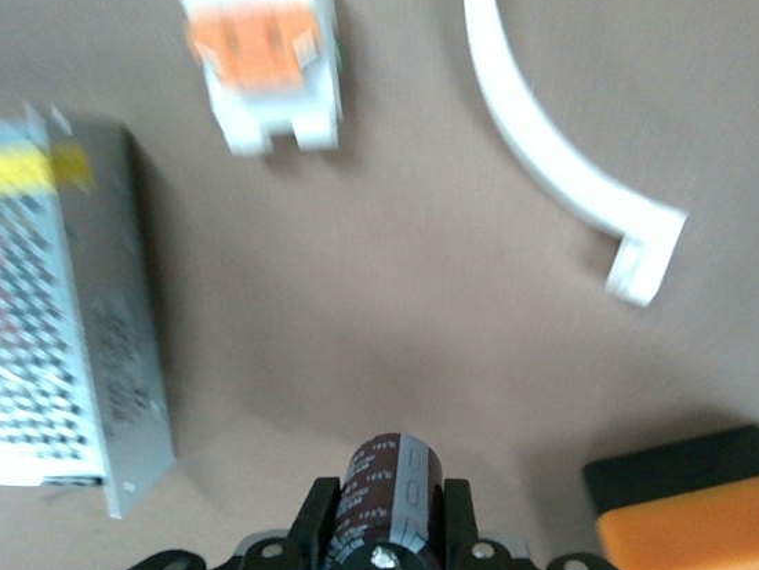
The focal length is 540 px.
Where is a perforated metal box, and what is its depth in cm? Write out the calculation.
Position in the image: (71, 394)
Edges: (75, 120), (75, 483)
Size in the image = 483 − 120 = 363 px
Real size ≈ 11.2 cm
Depth = focal length × real size / size in the image = 540 × 11.2 / 363 = 16.7 cm
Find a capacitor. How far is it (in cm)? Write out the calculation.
Position in the image: (384, 566)
Edges: (334, 529), (442, 529)
Size in the image = 442 − 334 = 108 px
Real size ≈ 2.6 cm
Depth = focal length × real size / size in the image = 540 × 2.6 / 108 = 13.0 cm
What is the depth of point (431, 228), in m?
0.180
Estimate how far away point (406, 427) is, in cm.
20.1
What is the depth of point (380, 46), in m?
0.166
